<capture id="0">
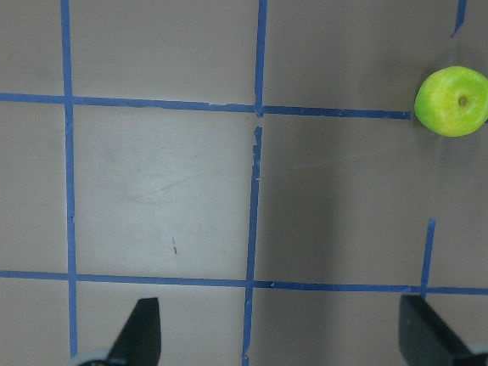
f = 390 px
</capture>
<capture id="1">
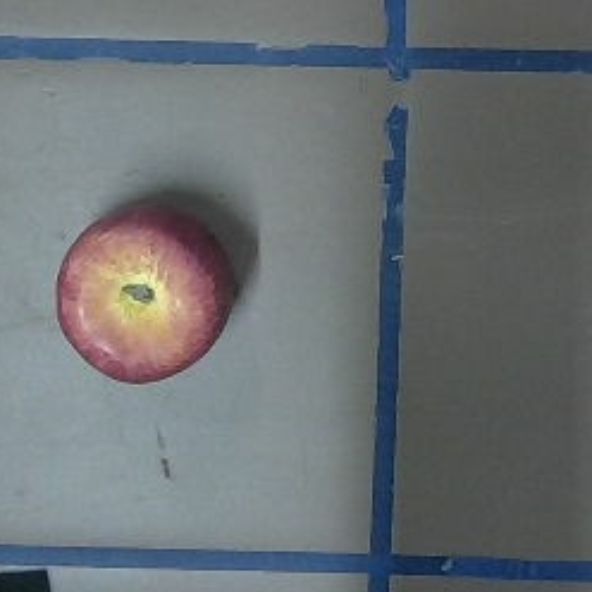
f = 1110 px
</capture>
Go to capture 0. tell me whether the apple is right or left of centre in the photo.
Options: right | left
right
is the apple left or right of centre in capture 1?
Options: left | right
left
